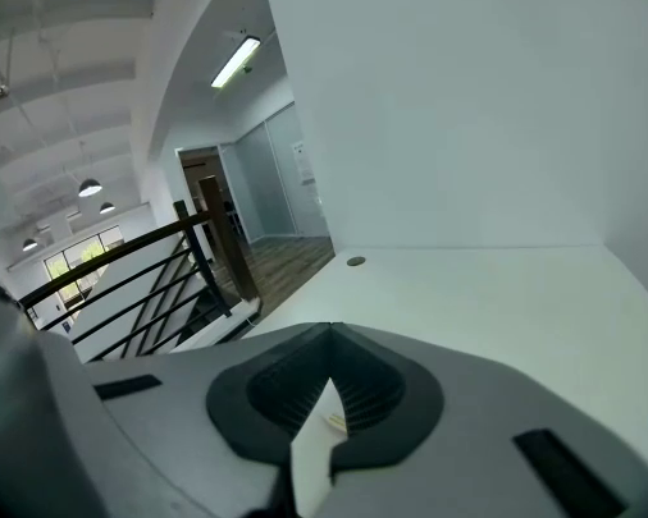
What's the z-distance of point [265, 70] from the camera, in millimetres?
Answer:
That's 2542 millimetres.
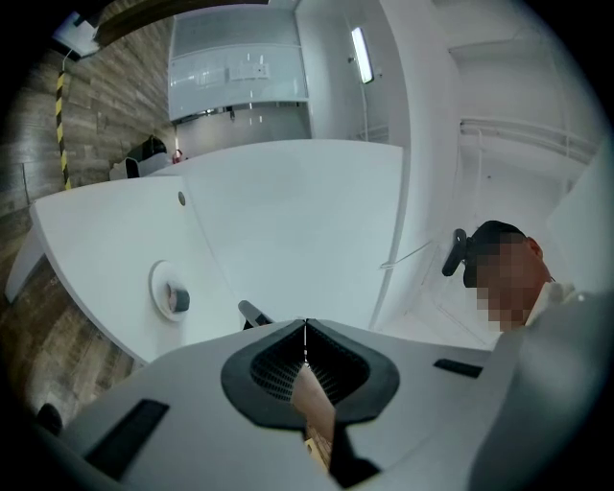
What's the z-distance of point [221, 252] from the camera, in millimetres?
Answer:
That's 726 millimetres.
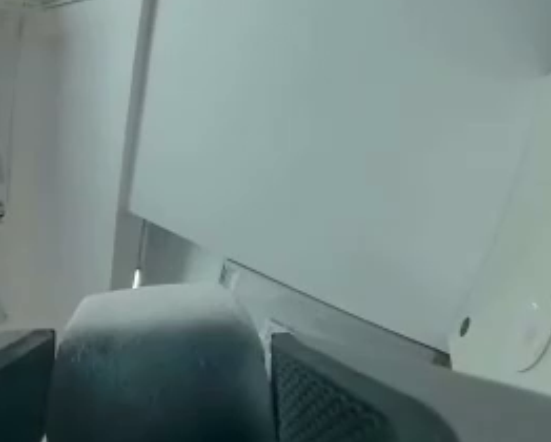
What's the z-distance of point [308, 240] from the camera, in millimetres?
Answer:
That's 1203 millimetres.
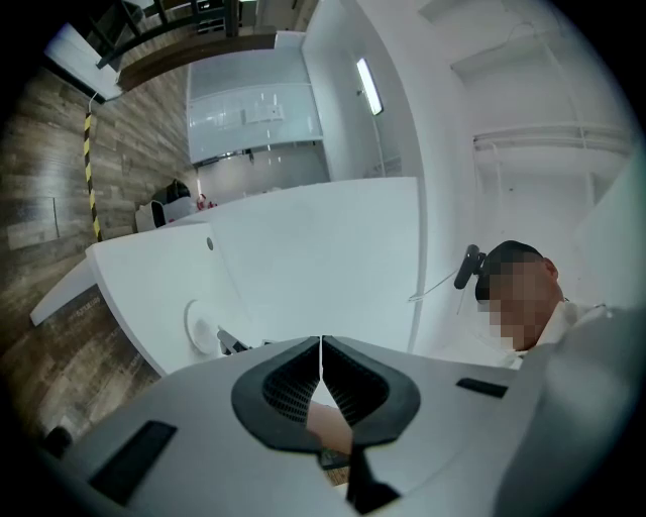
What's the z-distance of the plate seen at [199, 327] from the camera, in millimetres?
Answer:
That's 339 millimetres.
